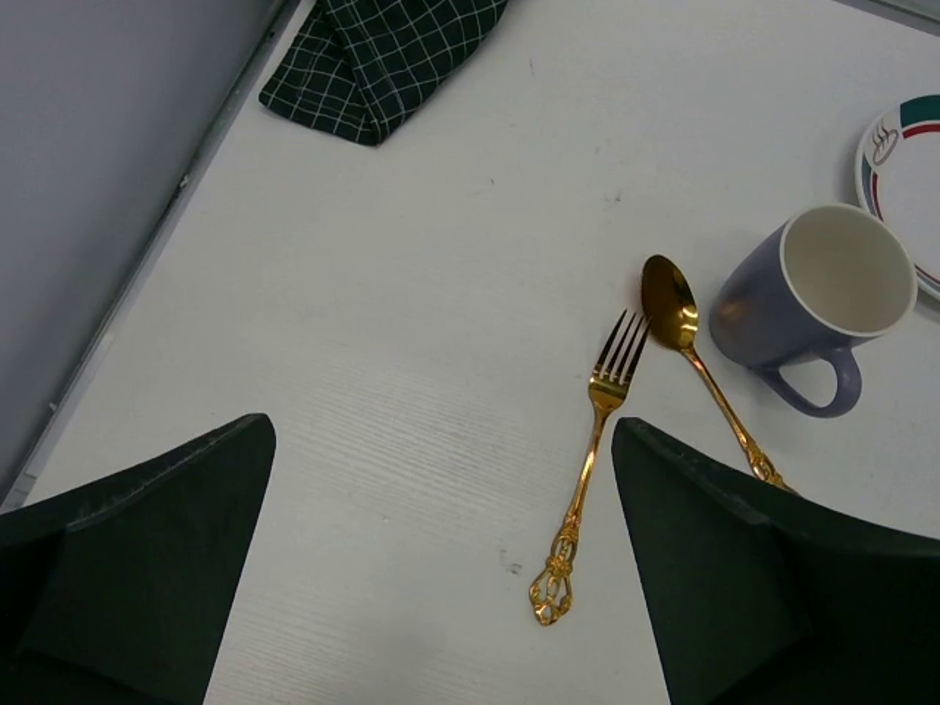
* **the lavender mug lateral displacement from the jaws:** right 233 mm
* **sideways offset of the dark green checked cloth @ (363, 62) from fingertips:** left 71 mm
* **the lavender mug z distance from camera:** 357 mm
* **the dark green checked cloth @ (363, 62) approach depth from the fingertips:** 356 mm
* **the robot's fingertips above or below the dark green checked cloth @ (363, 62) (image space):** below
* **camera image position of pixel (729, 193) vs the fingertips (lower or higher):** higher
